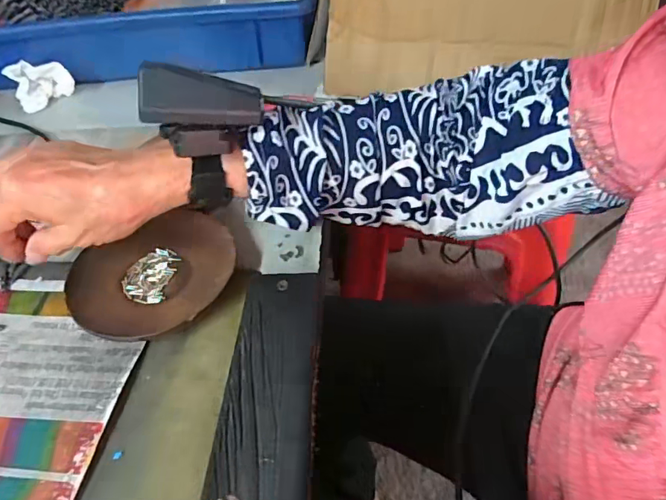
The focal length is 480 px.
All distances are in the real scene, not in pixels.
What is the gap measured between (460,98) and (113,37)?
0.402m

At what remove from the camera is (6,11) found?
0.493 m

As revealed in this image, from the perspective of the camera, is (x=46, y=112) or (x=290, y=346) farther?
(x=46, y=112)

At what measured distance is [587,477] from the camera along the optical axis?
0.284m

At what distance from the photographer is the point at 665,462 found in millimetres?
216

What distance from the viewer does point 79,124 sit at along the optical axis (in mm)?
498

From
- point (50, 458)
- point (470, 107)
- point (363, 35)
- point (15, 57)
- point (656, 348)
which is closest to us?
point (656, 348)

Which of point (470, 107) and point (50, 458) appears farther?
point (470, 107)

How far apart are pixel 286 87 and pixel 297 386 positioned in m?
0.398

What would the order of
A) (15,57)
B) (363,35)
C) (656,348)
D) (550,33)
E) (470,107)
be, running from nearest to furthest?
(656,348) → (470,107) → (550,33) → (363,35) → (15,57)

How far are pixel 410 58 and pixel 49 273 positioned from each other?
369 mm

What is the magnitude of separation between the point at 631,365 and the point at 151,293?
28.5 cm

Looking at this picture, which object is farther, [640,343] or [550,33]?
[550,33]

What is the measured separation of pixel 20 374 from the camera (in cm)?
29.2

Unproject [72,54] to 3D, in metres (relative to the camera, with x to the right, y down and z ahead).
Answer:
(-0.293, -0.220, 0.524)

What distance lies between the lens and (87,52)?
0.523 metres

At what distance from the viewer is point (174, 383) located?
28.2 centimetres

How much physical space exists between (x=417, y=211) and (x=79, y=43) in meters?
0.430

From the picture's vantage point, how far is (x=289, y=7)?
0.488 metres

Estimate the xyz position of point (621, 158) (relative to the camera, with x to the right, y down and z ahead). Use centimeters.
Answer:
(13.6, -4.3, 23.1)

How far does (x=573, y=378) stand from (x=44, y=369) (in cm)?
35.5

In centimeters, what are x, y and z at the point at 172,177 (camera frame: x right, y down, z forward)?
(-9.7, -4.4, 28.4)

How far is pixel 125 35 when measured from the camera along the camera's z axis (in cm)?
50.8
